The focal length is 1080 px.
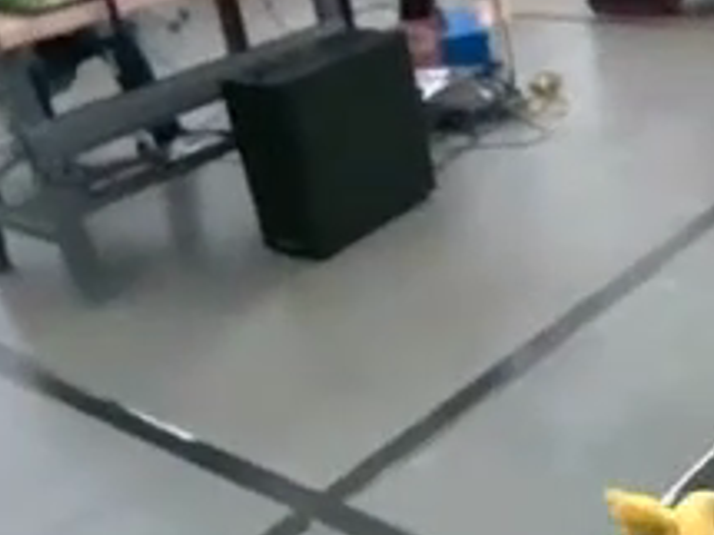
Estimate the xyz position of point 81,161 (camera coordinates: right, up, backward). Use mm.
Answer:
(-861, 331, -3869)

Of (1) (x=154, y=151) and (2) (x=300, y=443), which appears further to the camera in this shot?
(1) (x=154, y=151)

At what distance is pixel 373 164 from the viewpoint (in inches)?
145.19

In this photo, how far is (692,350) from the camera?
8.717 ft

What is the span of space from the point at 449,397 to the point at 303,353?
0.53m

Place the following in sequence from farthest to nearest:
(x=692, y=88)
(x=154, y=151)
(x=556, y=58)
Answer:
1. (x=556, y=58)
2. (x=692, y=88)
3. (x=154, y=151)

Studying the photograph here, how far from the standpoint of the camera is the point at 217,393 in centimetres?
296.9

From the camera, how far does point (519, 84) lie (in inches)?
193.13

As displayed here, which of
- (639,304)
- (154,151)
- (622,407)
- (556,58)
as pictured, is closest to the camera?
(622,407)

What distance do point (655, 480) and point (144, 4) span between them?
2145 mm

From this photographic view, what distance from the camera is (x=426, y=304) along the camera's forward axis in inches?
126.24

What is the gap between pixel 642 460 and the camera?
7.506 feet

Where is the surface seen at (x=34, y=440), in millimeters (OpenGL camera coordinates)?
(-791, -446, -2944)

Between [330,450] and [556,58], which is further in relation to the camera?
[556,58]

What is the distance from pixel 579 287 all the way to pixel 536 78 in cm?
211.3

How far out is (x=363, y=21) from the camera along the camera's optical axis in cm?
460.9

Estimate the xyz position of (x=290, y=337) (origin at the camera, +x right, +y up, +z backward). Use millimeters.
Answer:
(-175, -203, -3196)

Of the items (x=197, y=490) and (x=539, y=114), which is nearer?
(x=197, y=490)

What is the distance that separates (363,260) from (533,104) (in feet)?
4.85

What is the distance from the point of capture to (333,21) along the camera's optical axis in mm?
4074

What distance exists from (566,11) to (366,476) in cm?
406.9

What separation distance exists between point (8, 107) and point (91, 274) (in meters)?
0.62

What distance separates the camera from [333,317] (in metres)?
3.25
